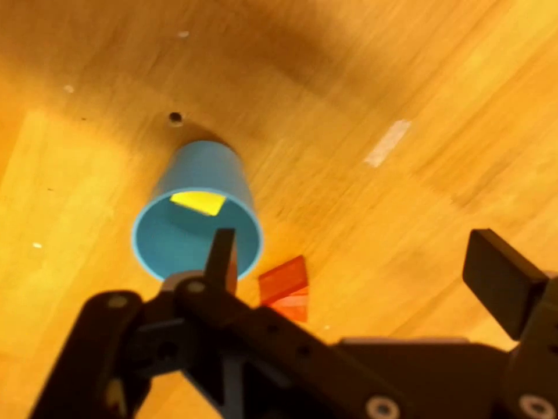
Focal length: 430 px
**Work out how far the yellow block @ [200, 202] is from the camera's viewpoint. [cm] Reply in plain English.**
The distance between the camera and the yellow block @ [200, 202] comes out to 28.1 centimeters.

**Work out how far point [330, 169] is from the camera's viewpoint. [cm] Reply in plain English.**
The distance between the camera and point [330, 169] comes out to 31.0 centimeters.

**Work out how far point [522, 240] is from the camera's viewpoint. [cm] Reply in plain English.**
The distance between the camera and point [522, 240] comes out to 36.5 centimeters.

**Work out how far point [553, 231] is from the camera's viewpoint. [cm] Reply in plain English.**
The distance between the camera and point [553, 231] comes out to 36.2 centimeters.

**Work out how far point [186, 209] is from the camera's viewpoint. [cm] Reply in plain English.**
The distance between the camera and point [186, 209] comes out to 30.6 centimeters.

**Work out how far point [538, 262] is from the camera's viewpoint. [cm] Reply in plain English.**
The distance between the camera and point [538, 262] comes out to 38.1 centimeters.

